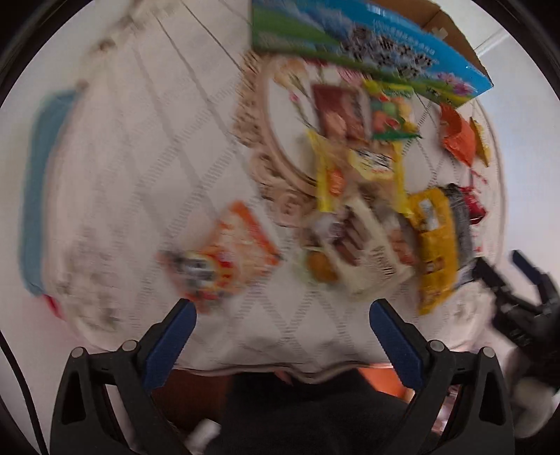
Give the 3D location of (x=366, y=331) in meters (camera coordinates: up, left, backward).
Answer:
(-0.123, -0.113, -0.249)

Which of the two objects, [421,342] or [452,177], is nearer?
[421,342]

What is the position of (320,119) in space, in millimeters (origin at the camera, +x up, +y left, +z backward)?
(135, -45, -214)

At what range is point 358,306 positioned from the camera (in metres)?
0.243

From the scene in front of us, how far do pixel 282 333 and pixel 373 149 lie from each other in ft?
0.774

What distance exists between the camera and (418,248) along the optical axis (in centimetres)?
23.7

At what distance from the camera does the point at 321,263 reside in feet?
0.746

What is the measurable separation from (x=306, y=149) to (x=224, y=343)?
233mm

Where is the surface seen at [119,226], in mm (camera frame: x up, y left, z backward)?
(13, 175, -188)

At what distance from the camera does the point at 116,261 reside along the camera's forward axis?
0.618 ft

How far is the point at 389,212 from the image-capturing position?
227 millimetres

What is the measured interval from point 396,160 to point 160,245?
11.11 inches

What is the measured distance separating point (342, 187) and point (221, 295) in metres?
0.166

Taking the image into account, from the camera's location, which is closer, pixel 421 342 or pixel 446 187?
pixel 421 342

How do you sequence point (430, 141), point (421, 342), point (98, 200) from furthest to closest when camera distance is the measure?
point (430, 141) → point (98, 200) → point (421, 342)

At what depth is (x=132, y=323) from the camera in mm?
192

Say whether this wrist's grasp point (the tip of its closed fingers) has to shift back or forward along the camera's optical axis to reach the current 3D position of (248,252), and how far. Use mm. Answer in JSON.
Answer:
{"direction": "forward", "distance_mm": 79}

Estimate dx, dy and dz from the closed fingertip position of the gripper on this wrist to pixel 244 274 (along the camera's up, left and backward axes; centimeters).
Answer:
(-0.1, 3.6, -8.0)

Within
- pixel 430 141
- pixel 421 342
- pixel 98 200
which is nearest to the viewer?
pixel 421 342

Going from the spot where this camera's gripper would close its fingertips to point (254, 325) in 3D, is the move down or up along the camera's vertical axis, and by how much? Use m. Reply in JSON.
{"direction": "down", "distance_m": 0.060}

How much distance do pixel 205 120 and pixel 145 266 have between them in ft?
0.552

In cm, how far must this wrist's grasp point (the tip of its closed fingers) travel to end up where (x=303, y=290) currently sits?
10.4

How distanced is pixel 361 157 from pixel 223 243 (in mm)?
170

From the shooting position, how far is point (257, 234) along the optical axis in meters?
0.213

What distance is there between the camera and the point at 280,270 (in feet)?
0.728

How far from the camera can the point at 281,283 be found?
22.3 centimetres
